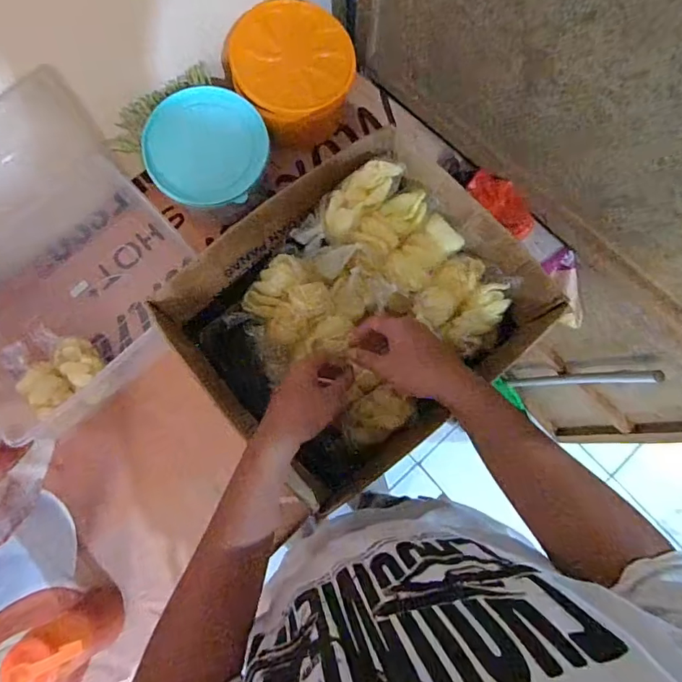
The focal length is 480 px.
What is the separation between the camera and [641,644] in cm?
25.6

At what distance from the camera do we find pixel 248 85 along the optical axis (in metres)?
0.718

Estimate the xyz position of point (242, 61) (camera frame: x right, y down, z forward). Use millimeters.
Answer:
(-154, -433, 720)

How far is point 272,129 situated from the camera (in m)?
0.746

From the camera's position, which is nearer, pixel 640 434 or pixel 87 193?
pixel 87 193

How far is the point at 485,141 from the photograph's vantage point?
2.533 ft

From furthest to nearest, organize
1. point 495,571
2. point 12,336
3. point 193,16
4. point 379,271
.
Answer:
point 12,336, point 193,16, point 379,271, point 495,571

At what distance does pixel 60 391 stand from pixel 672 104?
870 millimetres

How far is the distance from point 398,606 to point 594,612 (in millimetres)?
116

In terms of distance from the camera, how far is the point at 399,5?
0.703m

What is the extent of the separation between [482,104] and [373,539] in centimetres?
64.0

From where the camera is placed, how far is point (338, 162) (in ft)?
2.046

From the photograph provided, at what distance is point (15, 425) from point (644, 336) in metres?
1.050

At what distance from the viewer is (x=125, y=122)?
71.5 cm

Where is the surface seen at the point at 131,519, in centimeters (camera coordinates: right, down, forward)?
(-32.0, 26.8, 73.5)

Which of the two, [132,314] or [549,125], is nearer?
[549,125]

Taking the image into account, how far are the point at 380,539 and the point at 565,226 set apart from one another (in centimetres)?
58.0

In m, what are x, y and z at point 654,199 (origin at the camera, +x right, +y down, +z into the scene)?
(0.396, -0.182, 0.626)

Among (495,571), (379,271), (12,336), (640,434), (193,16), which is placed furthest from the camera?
(640,434)

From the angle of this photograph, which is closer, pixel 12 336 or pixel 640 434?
pixel 12 336

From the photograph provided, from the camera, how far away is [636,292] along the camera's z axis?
764 mm

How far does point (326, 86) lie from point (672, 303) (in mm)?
608

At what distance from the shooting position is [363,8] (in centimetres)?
75.3
